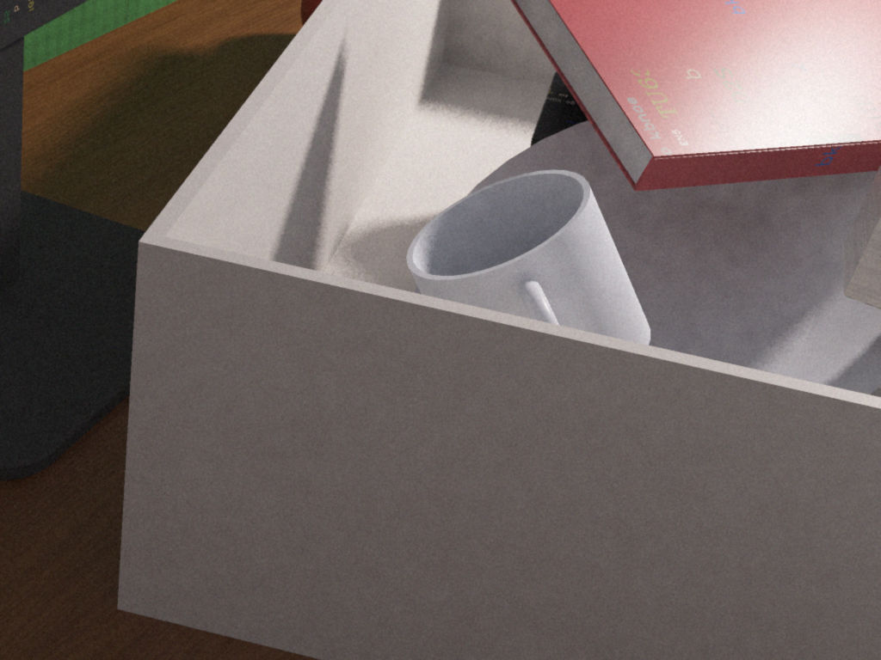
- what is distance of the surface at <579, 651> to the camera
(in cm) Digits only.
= 73.1
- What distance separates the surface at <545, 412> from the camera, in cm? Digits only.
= 68.1
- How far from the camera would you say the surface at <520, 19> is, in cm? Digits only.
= 124.3
